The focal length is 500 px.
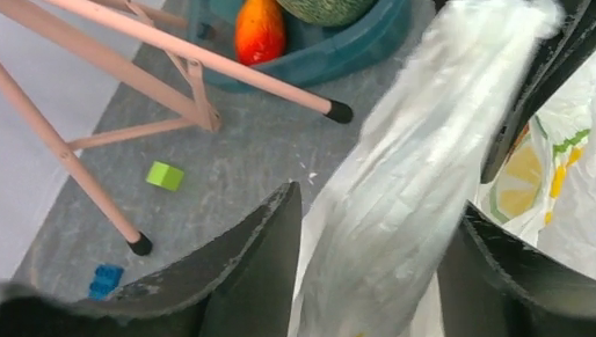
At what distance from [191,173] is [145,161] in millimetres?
83

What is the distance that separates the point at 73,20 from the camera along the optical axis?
66.8 cm

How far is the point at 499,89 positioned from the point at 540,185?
0.383 feet

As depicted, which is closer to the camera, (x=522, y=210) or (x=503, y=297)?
(x=503, y=297)

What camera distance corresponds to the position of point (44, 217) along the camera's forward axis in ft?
2.336

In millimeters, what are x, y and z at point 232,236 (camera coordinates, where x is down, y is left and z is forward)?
(14, 13, 106)

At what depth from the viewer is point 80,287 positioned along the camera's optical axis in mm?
624

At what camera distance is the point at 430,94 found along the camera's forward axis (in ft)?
0.350

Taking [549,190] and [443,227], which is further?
[549,190]

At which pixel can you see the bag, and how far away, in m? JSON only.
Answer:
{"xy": [395, 188], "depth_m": 0.108}

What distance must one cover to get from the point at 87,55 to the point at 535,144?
373 mm

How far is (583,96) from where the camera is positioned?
21.0 centimetres

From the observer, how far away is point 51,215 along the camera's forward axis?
70.3 cm

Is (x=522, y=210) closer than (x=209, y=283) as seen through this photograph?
No

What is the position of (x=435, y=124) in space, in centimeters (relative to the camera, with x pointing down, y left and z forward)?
(-0.9, -3.0, 10.5)

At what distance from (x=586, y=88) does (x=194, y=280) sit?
0.200 metres

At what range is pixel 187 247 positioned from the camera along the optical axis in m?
0.554

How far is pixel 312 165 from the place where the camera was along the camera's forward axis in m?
0.500
